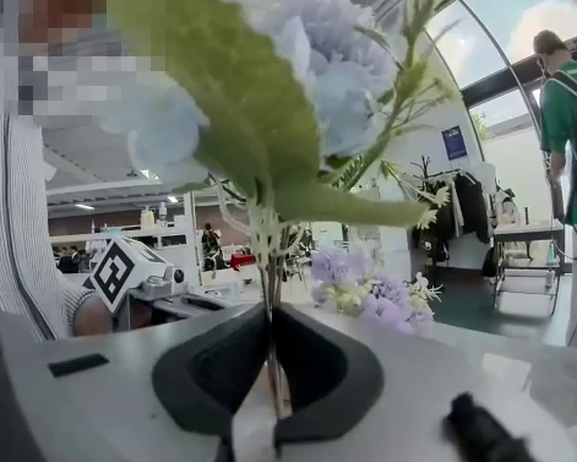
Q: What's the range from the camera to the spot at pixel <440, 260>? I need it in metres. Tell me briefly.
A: About 2.08 m.
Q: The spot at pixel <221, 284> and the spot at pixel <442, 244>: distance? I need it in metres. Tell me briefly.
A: About 2.87 m, straight-line.
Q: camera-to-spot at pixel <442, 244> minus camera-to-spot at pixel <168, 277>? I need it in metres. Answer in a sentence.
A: The spot at pixel <442, 244> sits 1.83 m further back.
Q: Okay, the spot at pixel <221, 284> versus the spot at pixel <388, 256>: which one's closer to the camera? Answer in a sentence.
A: It's the spot at pixel <221, 284>.
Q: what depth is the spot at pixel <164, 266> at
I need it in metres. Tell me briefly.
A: Close to 0.20 m.
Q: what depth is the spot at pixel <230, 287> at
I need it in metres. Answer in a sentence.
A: I'd estimate 2.37 m.
